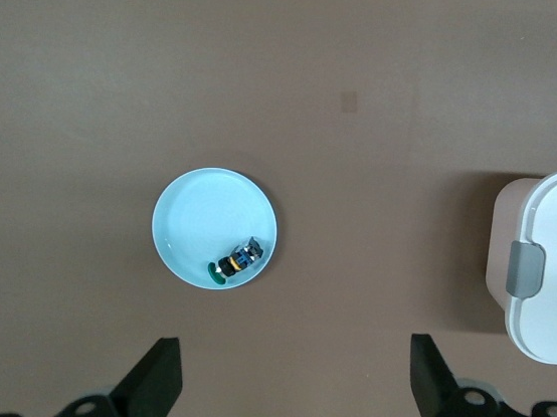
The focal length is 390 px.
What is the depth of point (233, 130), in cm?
57.2
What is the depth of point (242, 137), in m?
0.573
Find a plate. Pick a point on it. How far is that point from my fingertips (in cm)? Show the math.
Where the fingertips would meet: pixel (298, 343), depth: about 16.4 cm
Plate: pixel (211, 209), depth: about 58.6 cm
Ahead = object depth - fingertip depth = 58.6 - 16.4 = 42.2 cm
Right of the fingertips: about -15.7 cm
Down from the fingertips: about -4.2 cm
Total distance = sqrt(ahead^2 + right^2 + down^2) = sqrt(42.2^2 + (-15.7)^2 + (-4.2)^2) = 45.2 cm
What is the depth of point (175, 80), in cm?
56.2
